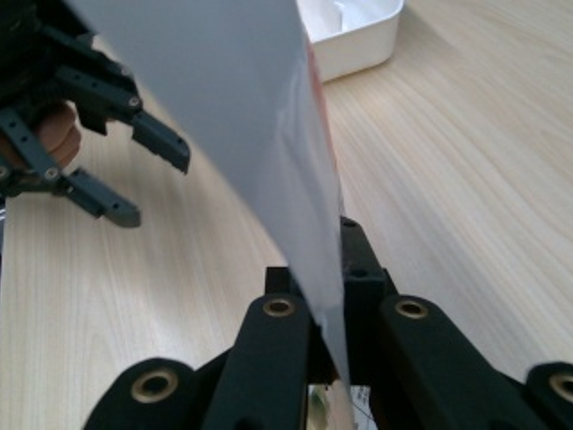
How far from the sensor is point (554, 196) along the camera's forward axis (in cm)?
26.3

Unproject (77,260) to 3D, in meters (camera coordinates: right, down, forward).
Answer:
(-0.158, 0.035, 0.293)

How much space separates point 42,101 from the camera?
22.9cm

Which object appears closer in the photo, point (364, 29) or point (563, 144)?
point (563, 144)

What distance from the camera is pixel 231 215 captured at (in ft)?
0.97

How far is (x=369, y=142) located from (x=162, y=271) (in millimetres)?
189

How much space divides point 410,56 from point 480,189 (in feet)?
0.54

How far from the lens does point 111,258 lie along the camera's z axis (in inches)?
11.37

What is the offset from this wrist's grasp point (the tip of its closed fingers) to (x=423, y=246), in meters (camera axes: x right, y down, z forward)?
(0.082, 0.014, 0.144)

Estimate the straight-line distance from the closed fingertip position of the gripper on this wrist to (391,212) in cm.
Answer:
17.5

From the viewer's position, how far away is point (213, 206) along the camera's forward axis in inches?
11.88

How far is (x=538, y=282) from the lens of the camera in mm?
232

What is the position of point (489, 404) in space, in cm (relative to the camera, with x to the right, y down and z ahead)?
(2.6, 2.4, 4.9)

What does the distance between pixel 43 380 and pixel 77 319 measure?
0.04 meters

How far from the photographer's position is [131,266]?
0.28 metres

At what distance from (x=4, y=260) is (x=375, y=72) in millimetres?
355

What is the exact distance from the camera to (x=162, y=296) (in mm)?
264

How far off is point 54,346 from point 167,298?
80 mm

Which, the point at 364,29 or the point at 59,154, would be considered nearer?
the point at 59,154

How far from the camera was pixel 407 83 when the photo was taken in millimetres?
349

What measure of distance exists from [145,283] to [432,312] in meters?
0.24

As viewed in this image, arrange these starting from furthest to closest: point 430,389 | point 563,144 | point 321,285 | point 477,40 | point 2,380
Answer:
point 477,40
point 563,144
point 2,380
point 321,285
point 430,389

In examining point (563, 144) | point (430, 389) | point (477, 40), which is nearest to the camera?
point (430, 389)

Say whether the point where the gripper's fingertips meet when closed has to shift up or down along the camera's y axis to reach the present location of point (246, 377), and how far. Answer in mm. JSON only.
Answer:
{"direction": "down", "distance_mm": 16}

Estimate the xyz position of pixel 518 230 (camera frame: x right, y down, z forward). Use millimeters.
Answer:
(151, 10, 253)

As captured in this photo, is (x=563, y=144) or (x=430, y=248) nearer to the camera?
(x=430, y=248)

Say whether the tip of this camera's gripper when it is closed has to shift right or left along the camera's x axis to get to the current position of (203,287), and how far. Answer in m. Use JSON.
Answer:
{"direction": "left", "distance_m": 0.064}
